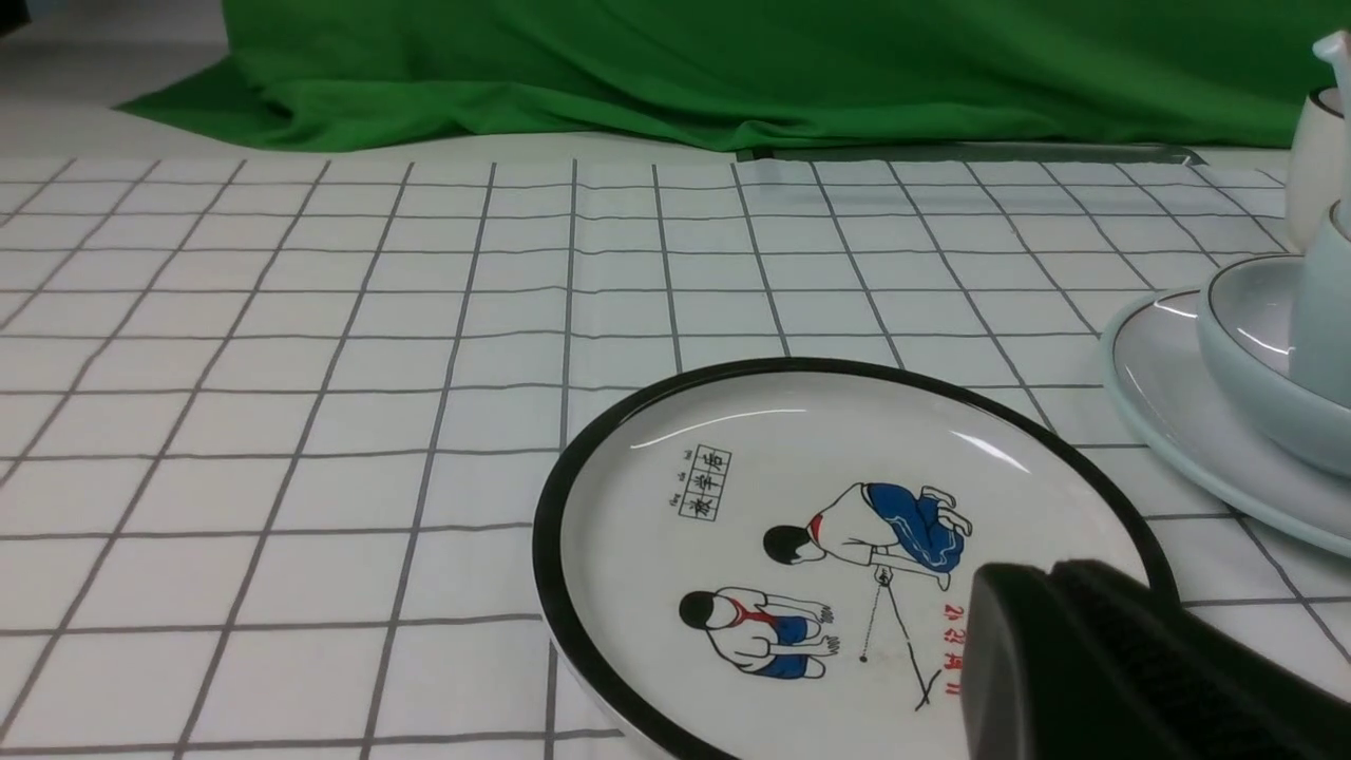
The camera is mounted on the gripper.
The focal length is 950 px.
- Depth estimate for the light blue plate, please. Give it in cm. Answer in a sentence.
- The depth is 38.1 centimetres.
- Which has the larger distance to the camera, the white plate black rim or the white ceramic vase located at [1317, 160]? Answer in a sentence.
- The white ceramic vase, it's more distant.
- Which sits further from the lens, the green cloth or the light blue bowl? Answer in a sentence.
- My answer is the green cloth.
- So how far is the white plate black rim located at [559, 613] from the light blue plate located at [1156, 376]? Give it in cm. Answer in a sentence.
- It's about 26.3 centimetres.
